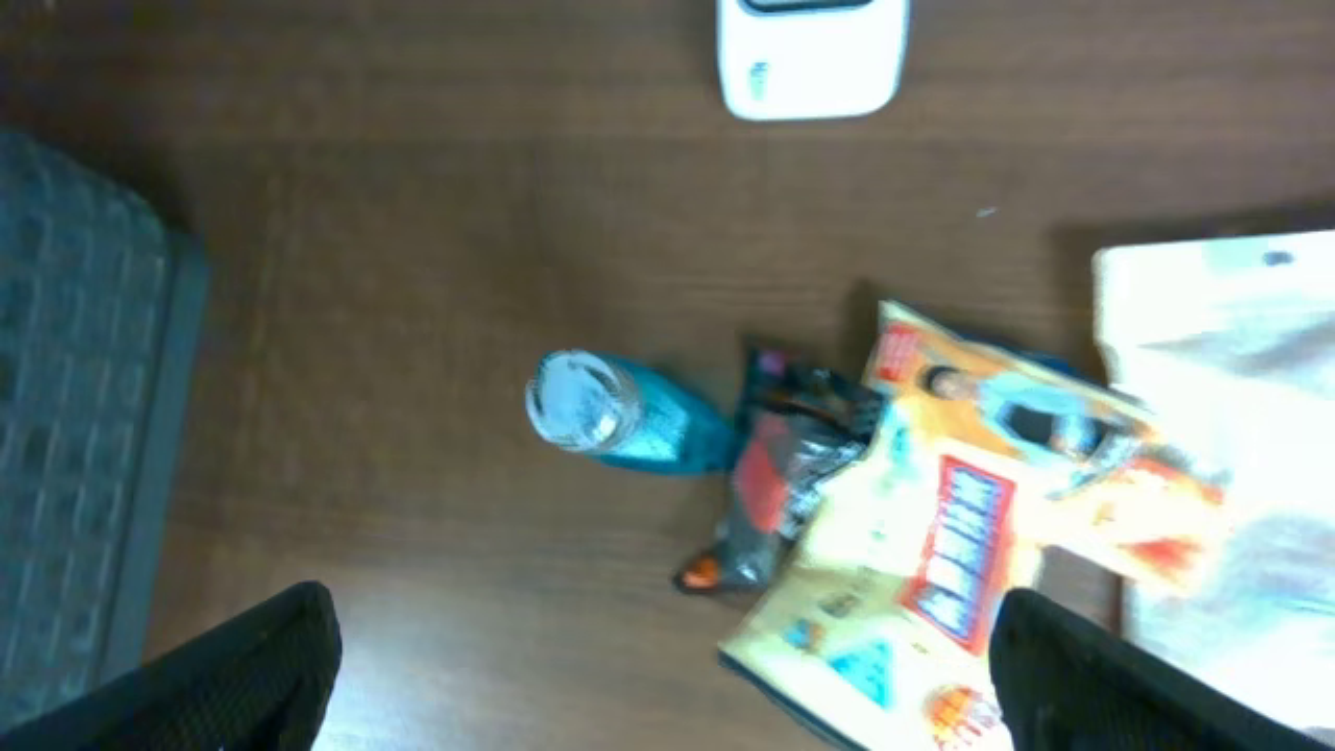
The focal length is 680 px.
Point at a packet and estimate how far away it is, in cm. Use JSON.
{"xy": [808, 414], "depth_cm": 35.7}
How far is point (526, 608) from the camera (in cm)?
39.2
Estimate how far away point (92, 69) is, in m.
0.51
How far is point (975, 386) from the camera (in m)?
0.31
